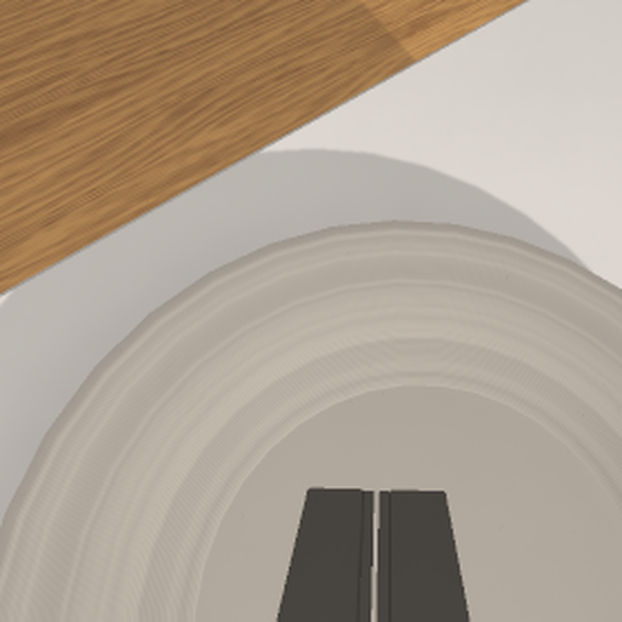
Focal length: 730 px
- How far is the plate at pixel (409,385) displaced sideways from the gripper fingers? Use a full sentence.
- The left-right offset of the plate at pixel (409,385) with respect to the end effector is 1.0 centimetres right.
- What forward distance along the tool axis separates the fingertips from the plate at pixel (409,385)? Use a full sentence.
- The approach depth from the fingertips to the plate at pixel (409,385) is about 11.9 centimetres.
